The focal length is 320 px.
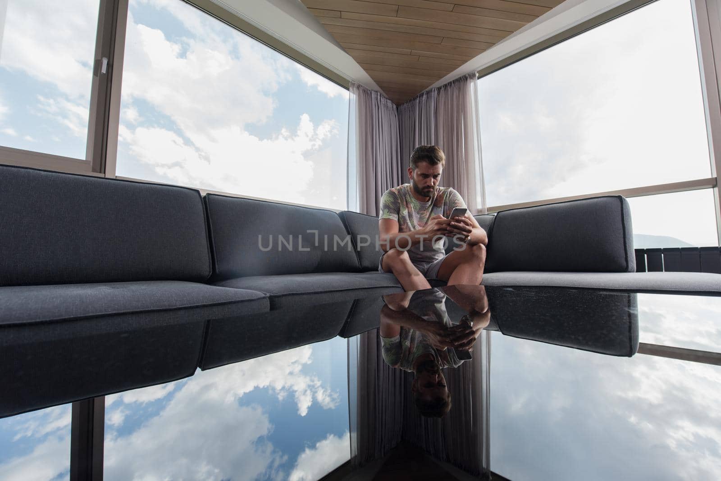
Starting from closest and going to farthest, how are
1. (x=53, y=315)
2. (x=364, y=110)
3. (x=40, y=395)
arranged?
(x=40, y=395)
(x=53, y=315)
(x=364, y=110)

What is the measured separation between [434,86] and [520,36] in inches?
38.1

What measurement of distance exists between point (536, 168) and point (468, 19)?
1458 mm

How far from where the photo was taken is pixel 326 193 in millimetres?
3570

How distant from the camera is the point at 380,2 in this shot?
2.43m

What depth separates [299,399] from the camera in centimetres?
22

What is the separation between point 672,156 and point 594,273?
180 cm

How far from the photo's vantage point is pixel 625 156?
2629 mm

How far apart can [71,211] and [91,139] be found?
1.22 m

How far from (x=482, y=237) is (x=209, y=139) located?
226 centimetres

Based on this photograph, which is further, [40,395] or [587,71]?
[587,71]

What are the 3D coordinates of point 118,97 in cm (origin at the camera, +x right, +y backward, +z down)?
(-153, -204, -91)

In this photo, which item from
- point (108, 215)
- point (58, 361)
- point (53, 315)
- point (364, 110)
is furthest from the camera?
point (364, 110)

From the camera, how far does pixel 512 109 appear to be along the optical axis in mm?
3309

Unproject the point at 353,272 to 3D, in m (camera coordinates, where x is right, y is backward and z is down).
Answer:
(-0.04, -1.90, 0.19)

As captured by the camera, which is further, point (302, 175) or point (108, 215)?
point (302, 175)

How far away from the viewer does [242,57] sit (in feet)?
9.46

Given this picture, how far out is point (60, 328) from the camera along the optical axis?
20.7 inches

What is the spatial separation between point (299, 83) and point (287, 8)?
2.29ft

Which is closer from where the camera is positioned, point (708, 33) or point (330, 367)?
point (330, 367)

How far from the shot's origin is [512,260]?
1.83 meters

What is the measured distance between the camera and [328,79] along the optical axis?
3.59 meters

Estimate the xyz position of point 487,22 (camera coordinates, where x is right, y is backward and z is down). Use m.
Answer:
(1.05, -2.67, -1.81)
